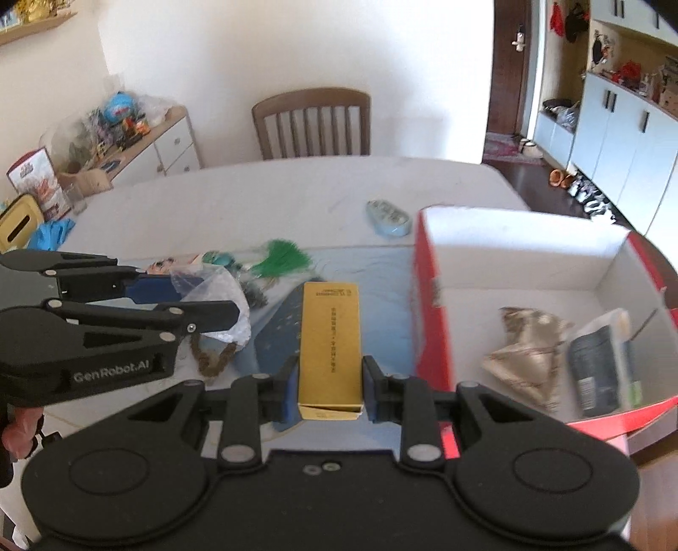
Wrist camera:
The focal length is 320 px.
Could you work out the distance between the spot at [89, 334] and the spot at [106, 219]?
A) 68.0 centimeters B) 179.2 centimeters C) 110.4 centimeters
Answer:
A)
How do the spot at [131, 403] and the spot at [593, 393] compare, which is closer to the camera?
A) the spot at [593, 393] B) the spot at [131, 403]
Answer:
A)
Out of the spot at [396, 433] and the spot at [178, 238], which is closer in?
A) the spot at [178, 238] B) the spot at [396, 433]
Answer:
B)
